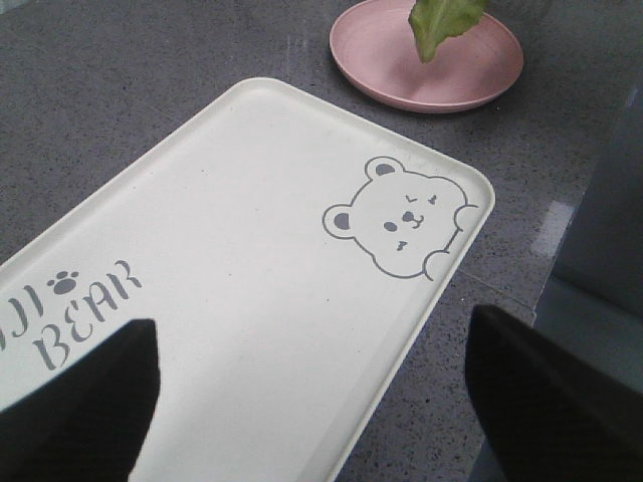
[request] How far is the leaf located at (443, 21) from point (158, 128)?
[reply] 10.6 in
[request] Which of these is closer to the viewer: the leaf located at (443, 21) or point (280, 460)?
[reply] Point (280, 460)
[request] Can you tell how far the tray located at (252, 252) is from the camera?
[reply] 14.9 in
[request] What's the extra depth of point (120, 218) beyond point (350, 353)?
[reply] 2.5 in
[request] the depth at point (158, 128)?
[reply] 18.3 in
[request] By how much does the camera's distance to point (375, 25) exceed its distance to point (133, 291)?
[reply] 8.1 in
